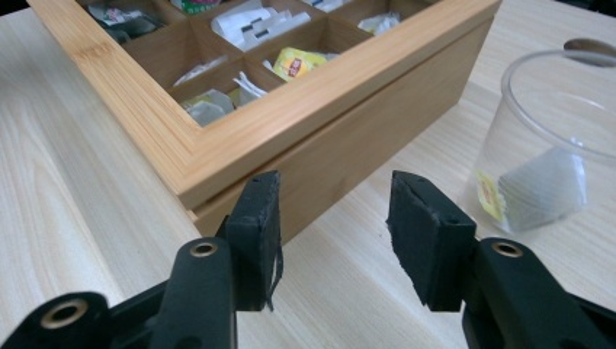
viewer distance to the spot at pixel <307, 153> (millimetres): 150
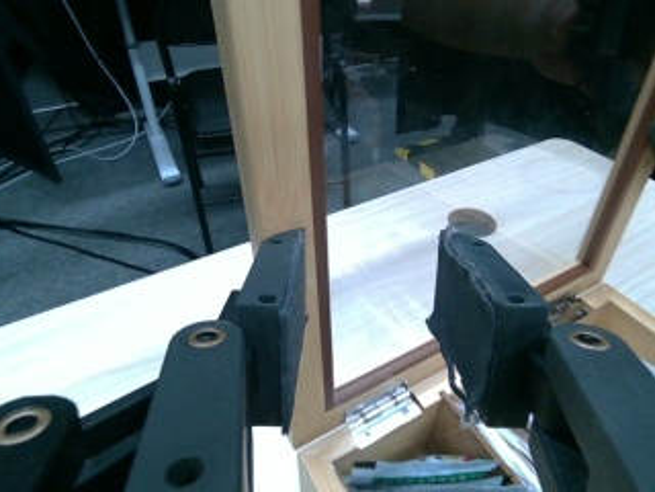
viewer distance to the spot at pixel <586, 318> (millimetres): 276
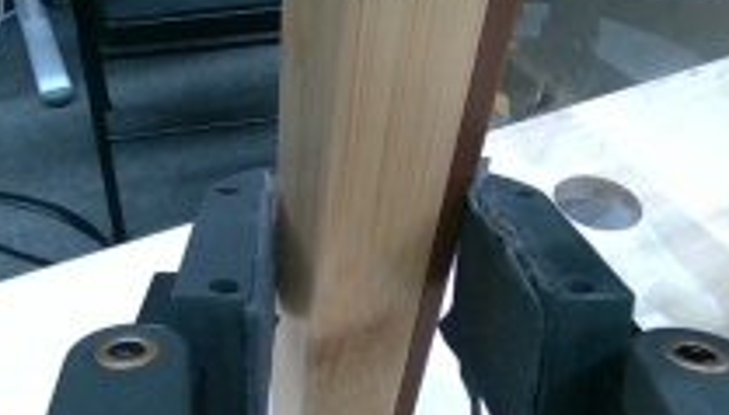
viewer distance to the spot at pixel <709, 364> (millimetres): 70
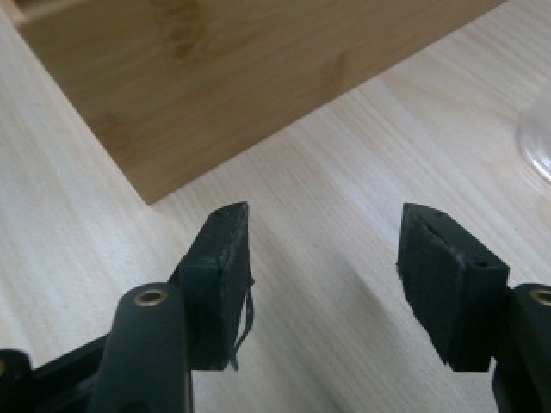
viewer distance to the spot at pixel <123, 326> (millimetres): 58
